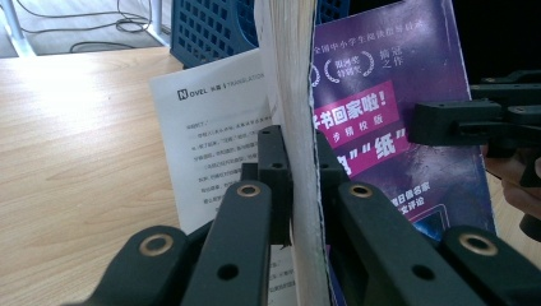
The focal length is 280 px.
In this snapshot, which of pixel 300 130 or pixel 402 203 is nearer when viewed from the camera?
pixel 300 130

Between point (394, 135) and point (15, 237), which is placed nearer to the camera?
point (394, 135)

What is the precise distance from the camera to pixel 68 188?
220 millimetres

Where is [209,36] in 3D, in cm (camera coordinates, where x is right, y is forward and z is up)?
(-7.9, 35.8, 15.2)

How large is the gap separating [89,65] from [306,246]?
394 mm

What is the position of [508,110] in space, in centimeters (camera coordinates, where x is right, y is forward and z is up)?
(12.6, 14.5, 2.3)

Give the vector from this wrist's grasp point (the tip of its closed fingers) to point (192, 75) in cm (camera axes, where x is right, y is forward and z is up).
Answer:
(-4.7, 4.0, 3.7)

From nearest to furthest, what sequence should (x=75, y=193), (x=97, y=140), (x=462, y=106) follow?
(x=462, y=106), (x=75, y=193), (x=97, y=140)

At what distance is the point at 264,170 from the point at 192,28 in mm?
362

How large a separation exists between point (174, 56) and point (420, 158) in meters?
0.391

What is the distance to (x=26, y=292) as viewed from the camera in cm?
16.4

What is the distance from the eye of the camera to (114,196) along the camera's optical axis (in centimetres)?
22.5

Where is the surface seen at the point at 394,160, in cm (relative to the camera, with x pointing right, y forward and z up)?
(7.2, 15.9, -0.4)

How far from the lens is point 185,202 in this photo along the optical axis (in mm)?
157

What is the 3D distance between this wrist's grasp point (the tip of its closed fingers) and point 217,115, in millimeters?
57

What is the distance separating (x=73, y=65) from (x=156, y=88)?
0.931 feet

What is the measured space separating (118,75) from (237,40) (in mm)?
164

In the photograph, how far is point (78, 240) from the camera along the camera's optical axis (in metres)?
0.193

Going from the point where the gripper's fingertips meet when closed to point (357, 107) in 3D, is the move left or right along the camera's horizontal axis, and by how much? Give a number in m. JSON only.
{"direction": "right", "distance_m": 0.044}

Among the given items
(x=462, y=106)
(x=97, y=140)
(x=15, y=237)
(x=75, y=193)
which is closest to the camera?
(x=462, y=106)

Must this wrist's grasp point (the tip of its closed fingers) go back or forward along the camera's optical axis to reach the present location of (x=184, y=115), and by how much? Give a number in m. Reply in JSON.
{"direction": "forward", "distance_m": 0.043}

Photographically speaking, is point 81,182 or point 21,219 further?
point 81,182

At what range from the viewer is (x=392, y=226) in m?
0.061

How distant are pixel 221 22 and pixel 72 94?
0.617 feet

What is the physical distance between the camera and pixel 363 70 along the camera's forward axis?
15.5 centimetres

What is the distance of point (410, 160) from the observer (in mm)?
160

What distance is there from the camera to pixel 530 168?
162 mm
